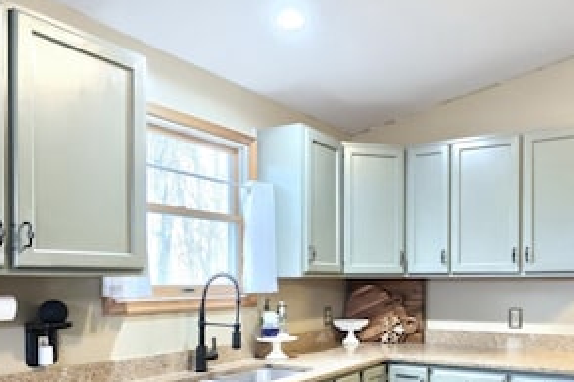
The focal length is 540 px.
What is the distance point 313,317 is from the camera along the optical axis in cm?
355

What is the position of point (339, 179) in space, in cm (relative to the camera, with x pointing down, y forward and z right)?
(-6, 340, 35)

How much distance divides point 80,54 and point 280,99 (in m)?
1.53

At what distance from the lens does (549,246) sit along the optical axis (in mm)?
2842

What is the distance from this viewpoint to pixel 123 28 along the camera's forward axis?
2655 millimetres

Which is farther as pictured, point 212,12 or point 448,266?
point 448,266

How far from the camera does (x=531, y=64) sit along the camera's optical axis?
3280mm

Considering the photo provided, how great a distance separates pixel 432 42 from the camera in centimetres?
298

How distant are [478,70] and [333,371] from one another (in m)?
2.04

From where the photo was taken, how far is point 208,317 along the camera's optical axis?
2866 millimetres

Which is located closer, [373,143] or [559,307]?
[559,307]

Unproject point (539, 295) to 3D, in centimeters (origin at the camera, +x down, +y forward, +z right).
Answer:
(65, 311, 159)

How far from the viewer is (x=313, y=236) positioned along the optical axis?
3159 mm

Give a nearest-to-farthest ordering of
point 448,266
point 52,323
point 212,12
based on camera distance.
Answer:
point 52,323, point 212,12, point 448,266

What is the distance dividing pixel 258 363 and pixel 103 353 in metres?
0.85

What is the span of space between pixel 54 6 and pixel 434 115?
2.33 meters

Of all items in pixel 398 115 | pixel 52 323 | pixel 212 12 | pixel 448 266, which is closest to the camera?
pixel 52 323

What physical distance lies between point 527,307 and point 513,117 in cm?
124

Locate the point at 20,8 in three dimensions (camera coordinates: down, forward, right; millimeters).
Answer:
(-535, 1958, -792)

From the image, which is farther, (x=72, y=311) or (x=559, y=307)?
(x=559, y=307)

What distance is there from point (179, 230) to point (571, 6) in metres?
2.30

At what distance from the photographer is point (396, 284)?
3.69 meters

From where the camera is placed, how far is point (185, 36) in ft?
9.04
